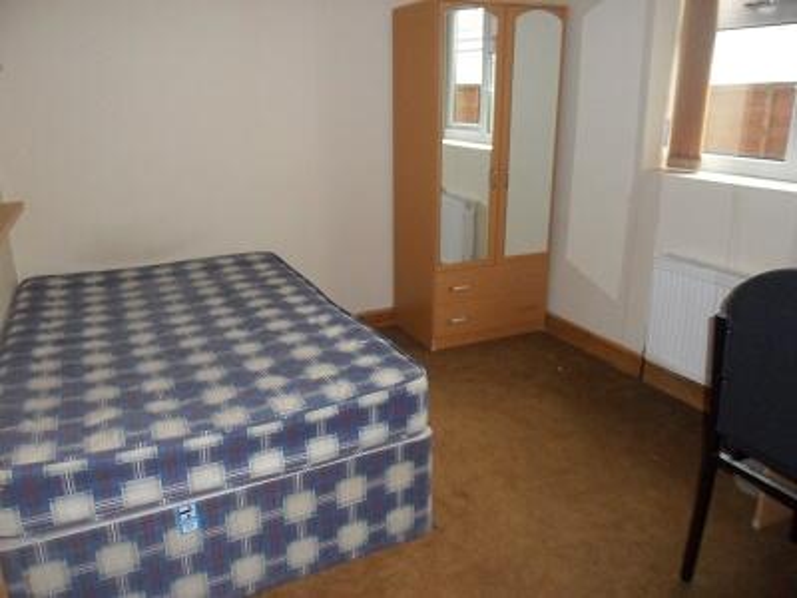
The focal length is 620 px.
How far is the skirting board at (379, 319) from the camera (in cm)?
398.2
